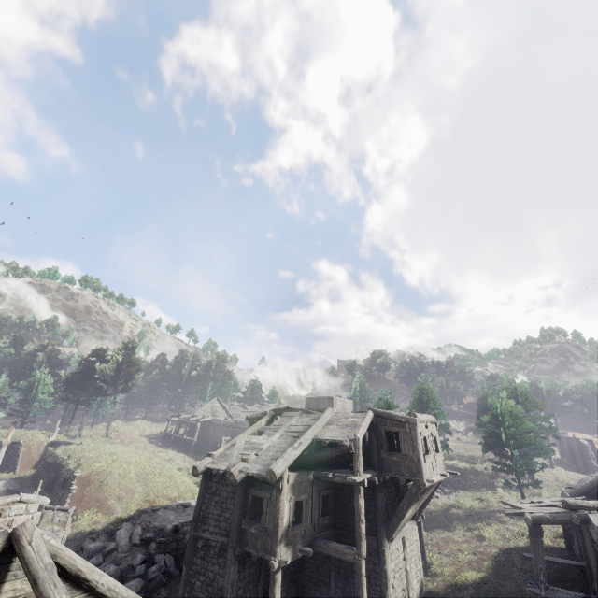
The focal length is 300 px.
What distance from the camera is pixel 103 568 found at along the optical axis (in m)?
16.1

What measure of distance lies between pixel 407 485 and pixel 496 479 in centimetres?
2538

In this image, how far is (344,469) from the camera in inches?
627

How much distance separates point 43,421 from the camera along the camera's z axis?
62344 millimetres

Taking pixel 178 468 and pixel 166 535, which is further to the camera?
pixel 178 468

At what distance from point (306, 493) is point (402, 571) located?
659cm

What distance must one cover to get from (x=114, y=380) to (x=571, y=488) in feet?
168

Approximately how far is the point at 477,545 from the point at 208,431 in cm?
3624

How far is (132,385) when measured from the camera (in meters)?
43.9

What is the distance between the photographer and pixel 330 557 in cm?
1502

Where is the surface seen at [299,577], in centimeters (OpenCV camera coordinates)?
(2, 1450, 1554)

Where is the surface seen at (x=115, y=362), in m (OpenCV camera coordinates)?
(-27.23, 9.35, 44.34)

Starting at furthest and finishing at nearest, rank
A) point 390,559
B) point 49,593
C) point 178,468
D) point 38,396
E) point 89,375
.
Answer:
point 38,396, point 89,375, point 178,468, point 390,559, point 49,593

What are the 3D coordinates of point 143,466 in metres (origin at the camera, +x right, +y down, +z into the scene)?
(-13.55, 14.61, 26.05)

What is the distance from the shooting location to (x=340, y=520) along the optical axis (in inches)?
607

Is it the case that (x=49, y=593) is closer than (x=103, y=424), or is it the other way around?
(x=49, y=593)

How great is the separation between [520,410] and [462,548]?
1292 centimetres

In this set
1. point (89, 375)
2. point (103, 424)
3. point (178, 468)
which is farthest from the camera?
point (103, 424)

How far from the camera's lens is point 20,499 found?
1332 centimetres

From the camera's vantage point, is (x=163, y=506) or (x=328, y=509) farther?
(x=163, y=506)

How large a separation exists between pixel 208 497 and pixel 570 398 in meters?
88.0

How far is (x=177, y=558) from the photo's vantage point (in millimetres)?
18781

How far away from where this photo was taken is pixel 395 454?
49.7ft
